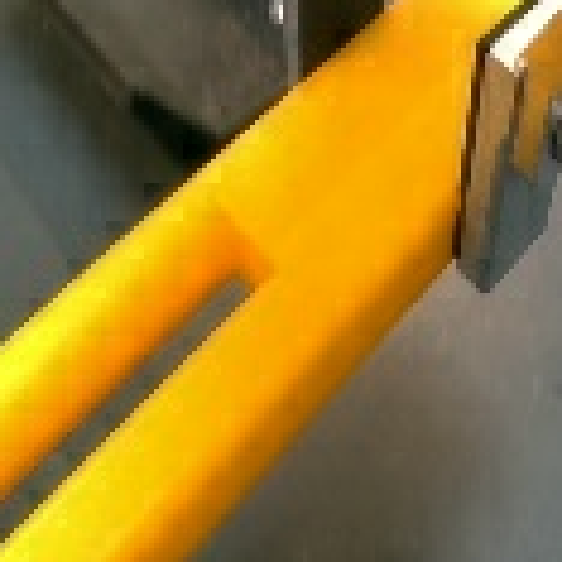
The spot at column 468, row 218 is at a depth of 12.4 cm.
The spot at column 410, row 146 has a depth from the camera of 13.2 cm.
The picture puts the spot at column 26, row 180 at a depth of 26.4 cm.
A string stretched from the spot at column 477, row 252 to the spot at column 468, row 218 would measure 0.5 cm.
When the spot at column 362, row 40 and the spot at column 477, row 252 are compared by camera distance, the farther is the spot at column 362, row 40.
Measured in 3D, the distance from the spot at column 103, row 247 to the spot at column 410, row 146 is 13.9 cm.
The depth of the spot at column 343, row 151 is 13.3 cm.
